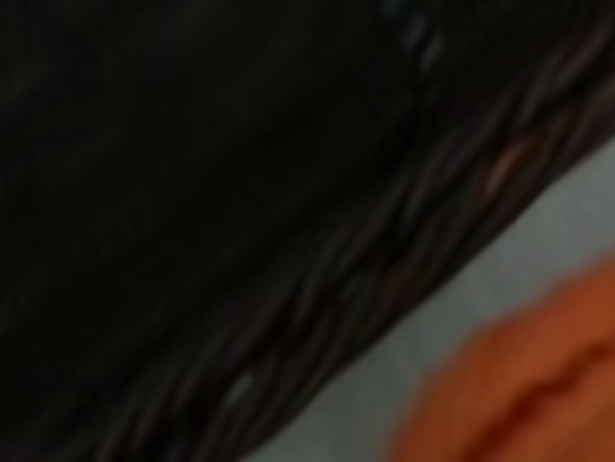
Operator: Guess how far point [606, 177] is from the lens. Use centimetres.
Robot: About 33.7 centimetres.
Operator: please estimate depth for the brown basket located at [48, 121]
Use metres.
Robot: About 0.303 metres.
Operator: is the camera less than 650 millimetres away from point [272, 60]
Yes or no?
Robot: Yes.
